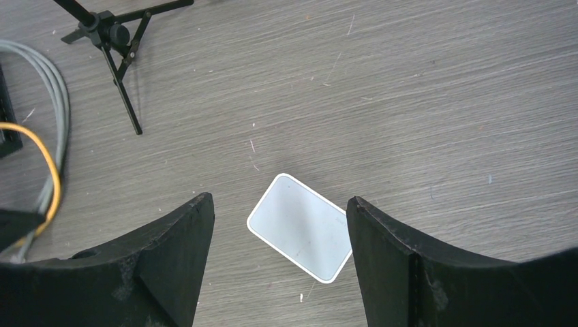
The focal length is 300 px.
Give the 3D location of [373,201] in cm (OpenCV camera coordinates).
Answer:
(9.1, 3.6, 30.7)

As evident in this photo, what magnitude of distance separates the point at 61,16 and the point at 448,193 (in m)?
0.550

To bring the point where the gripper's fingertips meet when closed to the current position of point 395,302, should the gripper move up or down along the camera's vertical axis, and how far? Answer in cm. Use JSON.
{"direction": "down", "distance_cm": 2.2}

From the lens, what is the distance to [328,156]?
322 millimetres

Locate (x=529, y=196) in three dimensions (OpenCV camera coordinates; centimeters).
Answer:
(24.1, 2.9, 28.7)

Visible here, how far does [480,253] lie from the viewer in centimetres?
28.4

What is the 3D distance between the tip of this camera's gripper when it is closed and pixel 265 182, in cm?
17.8

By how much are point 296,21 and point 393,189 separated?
230 millimetres

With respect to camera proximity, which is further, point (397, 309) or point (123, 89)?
point (123, 89)

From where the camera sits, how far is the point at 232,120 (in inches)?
13.62

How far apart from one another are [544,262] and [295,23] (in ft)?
1.215

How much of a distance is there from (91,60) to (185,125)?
0.170 meters

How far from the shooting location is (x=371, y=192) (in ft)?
1.014

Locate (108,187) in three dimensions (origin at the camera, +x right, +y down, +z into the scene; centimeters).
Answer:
(-21.2, 2.5, 35.2)

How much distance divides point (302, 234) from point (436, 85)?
216mm

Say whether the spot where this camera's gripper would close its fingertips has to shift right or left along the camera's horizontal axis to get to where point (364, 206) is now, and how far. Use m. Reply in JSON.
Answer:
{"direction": "right", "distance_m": 0.036}

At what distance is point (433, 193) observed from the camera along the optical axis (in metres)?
0.300

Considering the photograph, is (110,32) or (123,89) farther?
(123,89)

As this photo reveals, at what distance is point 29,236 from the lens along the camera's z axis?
0.352 m

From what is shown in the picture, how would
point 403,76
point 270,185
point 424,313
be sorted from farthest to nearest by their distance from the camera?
point 403,76
point 270,185
point 424,313

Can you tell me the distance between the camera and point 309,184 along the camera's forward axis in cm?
31.9

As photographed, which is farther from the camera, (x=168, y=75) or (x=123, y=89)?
(x=168, y=75)

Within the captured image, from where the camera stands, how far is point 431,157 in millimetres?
307

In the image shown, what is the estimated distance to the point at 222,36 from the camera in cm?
36.9

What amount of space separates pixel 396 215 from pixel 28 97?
0.491 meters

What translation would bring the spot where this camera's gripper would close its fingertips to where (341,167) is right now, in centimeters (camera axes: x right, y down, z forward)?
(6.3, -1.8, 16.9)

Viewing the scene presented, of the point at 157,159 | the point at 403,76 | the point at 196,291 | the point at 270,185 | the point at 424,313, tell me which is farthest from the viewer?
the point at 157,159
